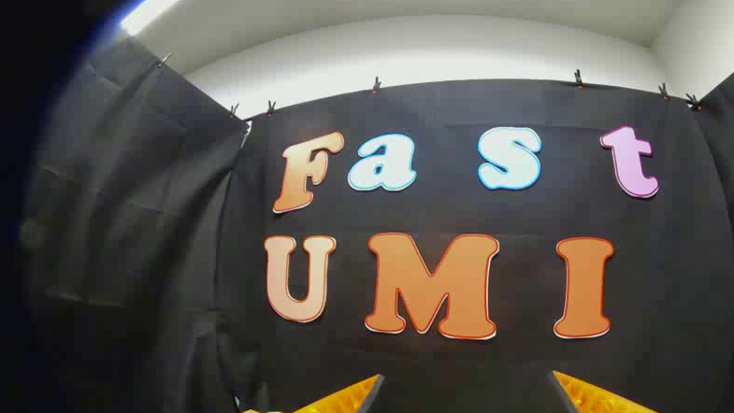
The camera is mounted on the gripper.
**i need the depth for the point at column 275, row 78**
1.73 m.

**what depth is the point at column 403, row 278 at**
0.80 m.

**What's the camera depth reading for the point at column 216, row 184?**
1.29 m.

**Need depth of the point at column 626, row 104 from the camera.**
0.74 m.

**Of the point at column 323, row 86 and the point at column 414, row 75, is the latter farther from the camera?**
No.

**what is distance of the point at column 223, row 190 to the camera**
1.31 m.

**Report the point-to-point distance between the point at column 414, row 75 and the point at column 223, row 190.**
1.02 m.

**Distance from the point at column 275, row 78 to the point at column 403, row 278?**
1.65 m.

